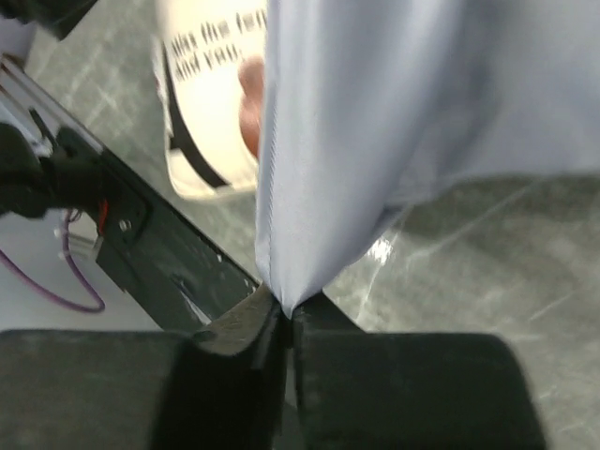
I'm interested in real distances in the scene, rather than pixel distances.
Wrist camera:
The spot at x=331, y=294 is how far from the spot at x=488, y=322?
approximately 12.7 centimetres

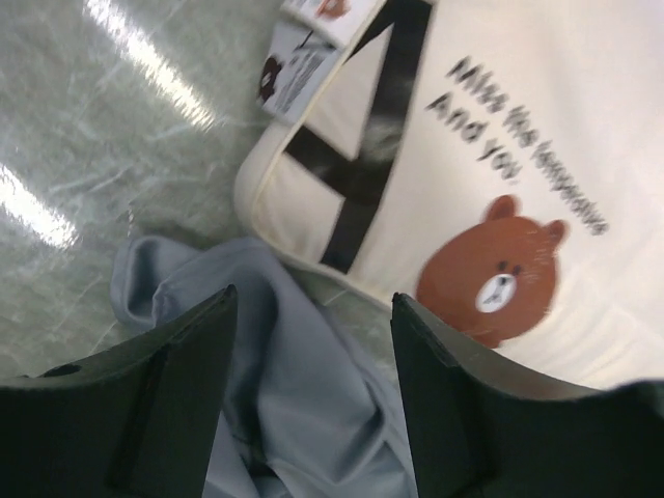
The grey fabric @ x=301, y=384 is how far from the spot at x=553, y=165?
approximately 17.2 centimetres

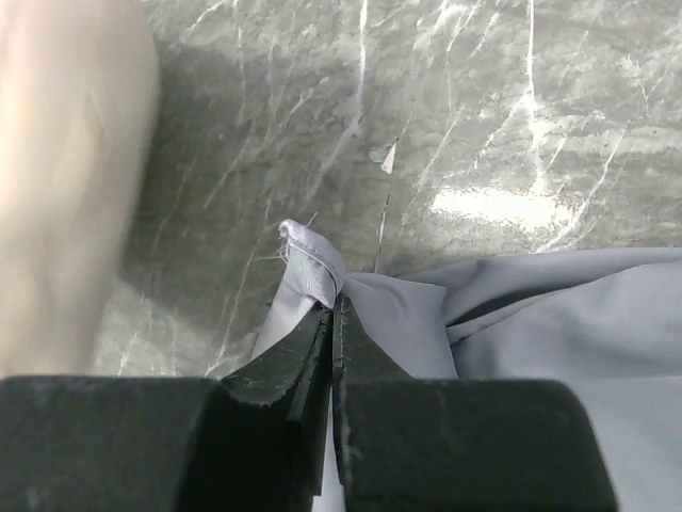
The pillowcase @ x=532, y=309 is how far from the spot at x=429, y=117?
approximately 12.6 centimetres

